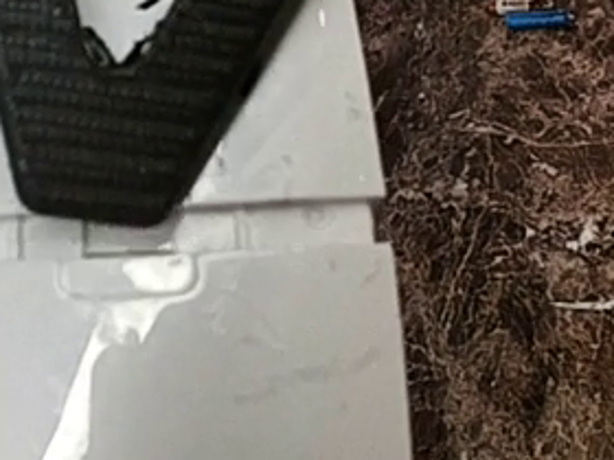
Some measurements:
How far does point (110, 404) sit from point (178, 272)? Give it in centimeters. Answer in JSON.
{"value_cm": 1.4}
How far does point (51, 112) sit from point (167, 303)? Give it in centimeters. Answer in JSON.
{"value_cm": 2.1}
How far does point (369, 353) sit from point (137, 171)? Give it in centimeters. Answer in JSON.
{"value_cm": 2.8}
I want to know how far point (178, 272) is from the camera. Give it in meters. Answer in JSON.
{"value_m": 0.069}
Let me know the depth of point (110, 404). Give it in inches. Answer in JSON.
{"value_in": 2.6}
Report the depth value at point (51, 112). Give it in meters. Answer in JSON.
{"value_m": 0.068}
